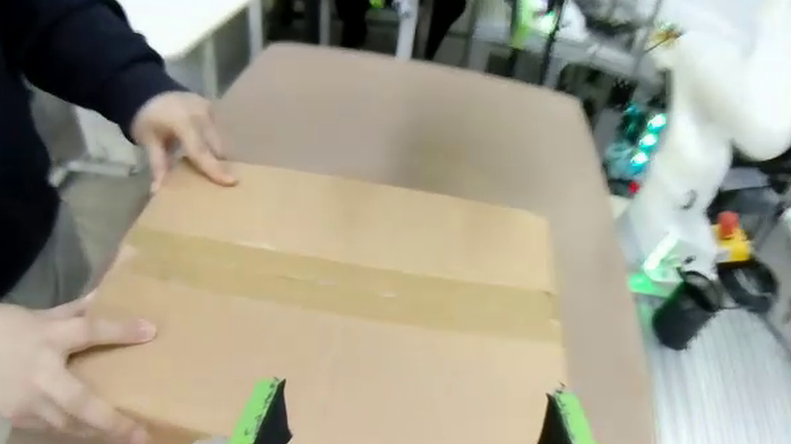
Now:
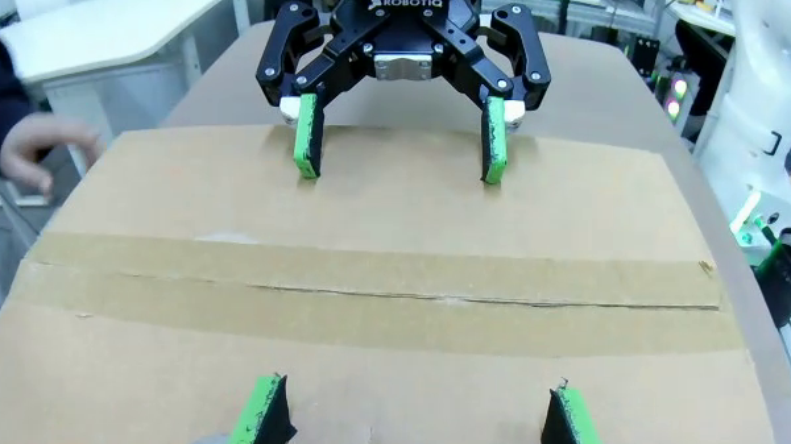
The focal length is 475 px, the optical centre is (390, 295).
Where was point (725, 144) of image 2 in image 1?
[651, 196]
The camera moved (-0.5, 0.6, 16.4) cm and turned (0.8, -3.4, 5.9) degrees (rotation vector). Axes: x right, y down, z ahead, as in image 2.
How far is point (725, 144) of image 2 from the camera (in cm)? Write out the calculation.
Match in image 1: (651, 196)
Lens distortion: too large to triangulate
Estimated depth: about 53.7 cm
